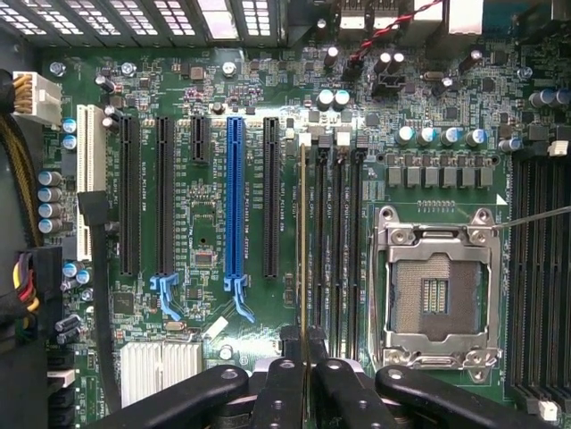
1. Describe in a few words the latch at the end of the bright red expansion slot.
That slot is blue, not red.
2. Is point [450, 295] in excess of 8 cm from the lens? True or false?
true
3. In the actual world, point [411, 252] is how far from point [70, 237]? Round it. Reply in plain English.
From point [411, 252] to point [70, 237] it is 20 cm.
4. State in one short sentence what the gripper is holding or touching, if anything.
The gripper is holding a thin, flat item seen edge-on.
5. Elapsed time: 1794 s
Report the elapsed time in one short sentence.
The elapsed time is 1794 s.
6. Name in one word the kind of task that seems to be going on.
Assembly
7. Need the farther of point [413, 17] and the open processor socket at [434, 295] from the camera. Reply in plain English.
Of the two, point [413, 17] and the open processor socket at [434, 295], the farther is the open processor socket at [434, 295].
